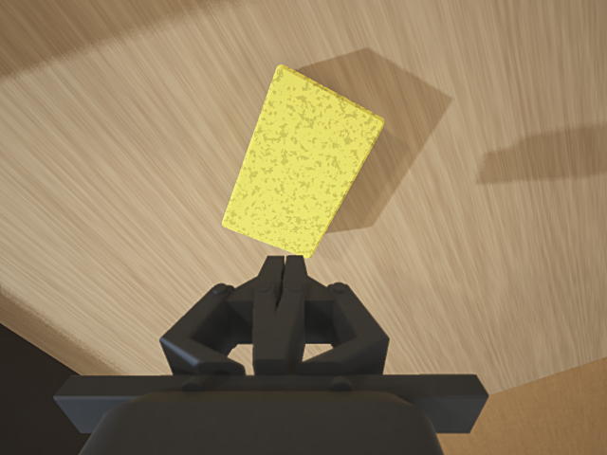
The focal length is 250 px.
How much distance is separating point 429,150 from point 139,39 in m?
0.20

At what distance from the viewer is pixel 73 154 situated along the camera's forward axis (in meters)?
0.18

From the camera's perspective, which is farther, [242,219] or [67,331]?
[67,331]

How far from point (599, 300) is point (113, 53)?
0.46 meters

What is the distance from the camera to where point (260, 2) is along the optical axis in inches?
5.69

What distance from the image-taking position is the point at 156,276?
224 millimetres

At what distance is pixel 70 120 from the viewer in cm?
16.8

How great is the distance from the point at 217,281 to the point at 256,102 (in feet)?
0.50

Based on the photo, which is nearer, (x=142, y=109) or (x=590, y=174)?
(x=142, y=109)

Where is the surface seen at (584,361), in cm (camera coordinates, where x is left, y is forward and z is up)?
(-32.8, 29.3, -15.6)

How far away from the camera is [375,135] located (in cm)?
14.4

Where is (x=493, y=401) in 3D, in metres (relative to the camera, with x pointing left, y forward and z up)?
(-1.379, 1.824, -1.263)

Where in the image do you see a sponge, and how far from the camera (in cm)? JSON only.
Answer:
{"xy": [300, 163], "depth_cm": 14.9}

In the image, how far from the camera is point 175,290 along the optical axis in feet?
0.76

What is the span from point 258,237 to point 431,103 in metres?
0.15

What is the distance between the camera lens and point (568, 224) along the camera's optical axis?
213mm

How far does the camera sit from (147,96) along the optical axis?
0.16m

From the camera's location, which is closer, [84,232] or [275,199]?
[275,199]
